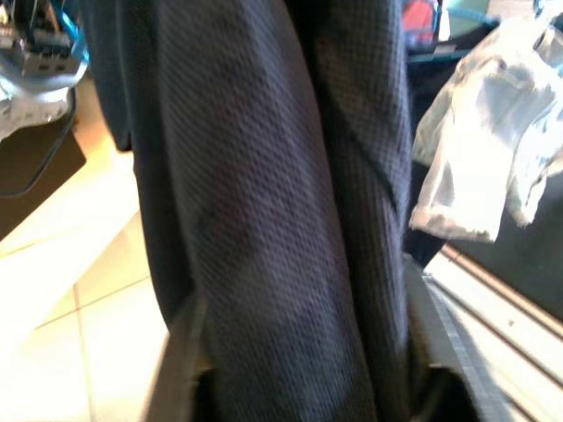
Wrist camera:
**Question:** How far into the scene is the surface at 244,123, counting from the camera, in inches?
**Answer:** The surface at 244,123 lies at roughly 2 inches from the camera.

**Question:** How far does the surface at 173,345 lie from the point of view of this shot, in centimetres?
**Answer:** The z-distance from the camera to the surface at 173,345 is 7 centimetres.

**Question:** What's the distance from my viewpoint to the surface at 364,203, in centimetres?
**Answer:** The estimated depth of the surface at 364,203 from the camera is 6 centimetres.

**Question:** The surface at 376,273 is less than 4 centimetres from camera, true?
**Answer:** No.

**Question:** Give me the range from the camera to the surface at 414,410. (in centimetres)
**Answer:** Along the camera's viewing axis, the surface at 414,410 is 6 centimetres out.

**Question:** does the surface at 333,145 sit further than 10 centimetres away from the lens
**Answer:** No.

